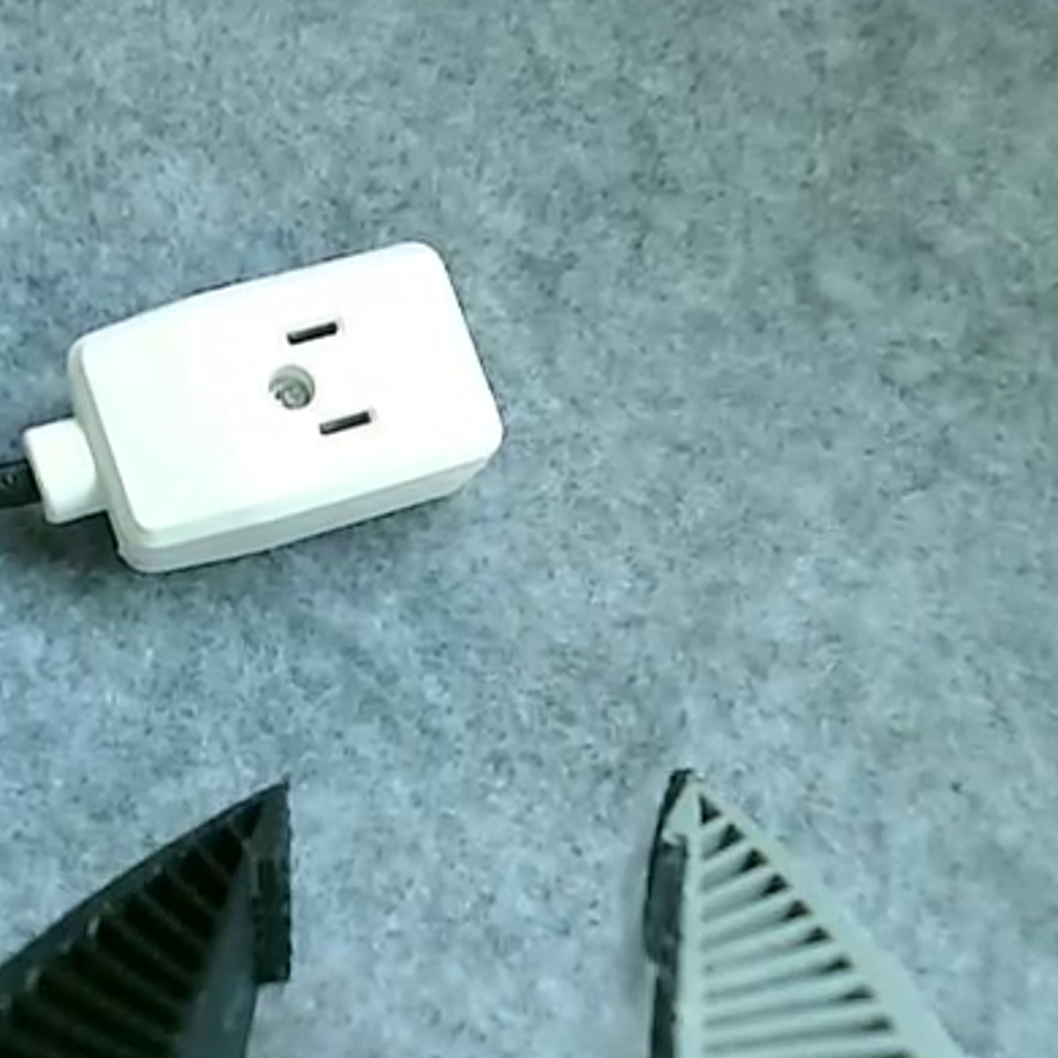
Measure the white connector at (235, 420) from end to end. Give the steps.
Actual span ≈ 5.7 cm
Opposite edges: (36, 479), (473, 350)
Span in pixels = √((473 − 36)² + (479 − 350)²) = 456 px
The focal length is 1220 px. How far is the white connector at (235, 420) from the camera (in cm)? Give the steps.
Depth = focal length × actual span ÷ span in pixels = 1220 × 5.7 ÷ 456 = 15.2 cm
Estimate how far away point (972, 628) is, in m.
0.186
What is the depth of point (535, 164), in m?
0.187
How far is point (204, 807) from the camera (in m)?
0.158
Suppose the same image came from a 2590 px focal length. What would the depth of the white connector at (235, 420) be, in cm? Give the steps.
Depth = focal length × actual span ÷ span in pixels = 2590 × 5.7 ÷ 456 = 32.4 cm
